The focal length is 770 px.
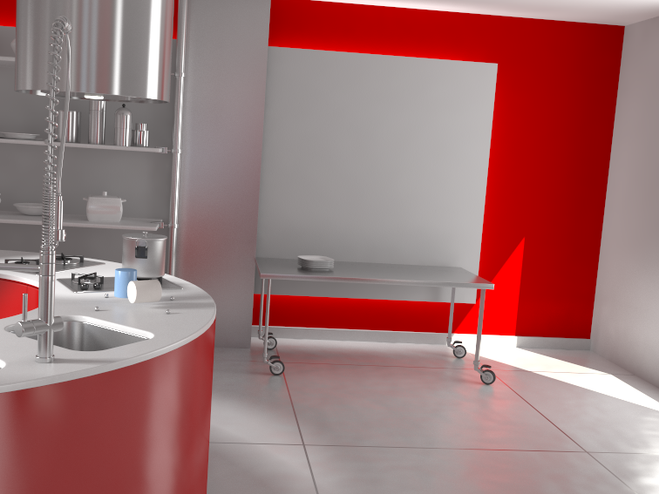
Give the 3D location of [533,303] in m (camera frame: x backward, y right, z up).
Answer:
(-6.36, 1.64, -0.46)

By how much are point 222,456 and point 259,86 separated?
278 cm

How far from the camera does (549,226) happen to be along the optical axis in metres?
6.29

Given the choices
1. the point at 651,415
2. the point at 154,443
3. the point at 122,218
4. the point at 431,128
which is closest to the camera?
the point at 154,443

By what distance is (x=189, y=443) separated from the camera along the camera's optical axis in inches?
98.5

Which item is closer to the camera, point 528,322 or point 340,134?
point 340,134

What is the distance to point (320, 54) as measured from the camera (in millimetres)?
5556

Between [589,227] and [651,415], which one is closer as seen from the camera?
[651,415]

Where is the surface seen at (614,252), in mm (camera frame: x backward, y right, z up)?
(-6156, 2216, -40)

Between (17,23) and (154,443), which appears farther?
(17,23)

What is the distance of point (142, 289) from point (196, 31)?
3122 millimetres

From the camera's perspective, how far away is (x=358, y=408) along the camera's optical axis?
14.9ft

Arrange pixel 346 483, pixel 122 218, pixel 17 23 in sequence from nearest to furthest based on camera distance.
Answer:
pixel 17 23 < pixel 346 483 < pixel 122 218

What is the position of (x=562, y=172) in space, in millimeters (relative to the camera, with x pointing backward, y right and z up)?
(-6244, 1849, 596)

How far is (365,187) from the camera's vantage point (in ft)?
18.8

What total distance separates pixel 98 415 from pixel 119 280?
2.77 feet

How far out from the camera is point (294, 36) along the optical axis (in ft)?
19.0

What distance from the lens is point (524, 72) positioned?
6.09 meters

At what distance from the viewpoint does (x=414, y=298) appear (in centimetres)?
589

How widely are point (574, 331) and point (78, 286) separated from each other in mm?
4560

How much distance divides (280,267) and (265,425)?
1371mm

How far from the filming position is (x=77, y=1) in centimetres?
291

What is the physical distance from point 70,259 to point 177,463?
1508 millimetres
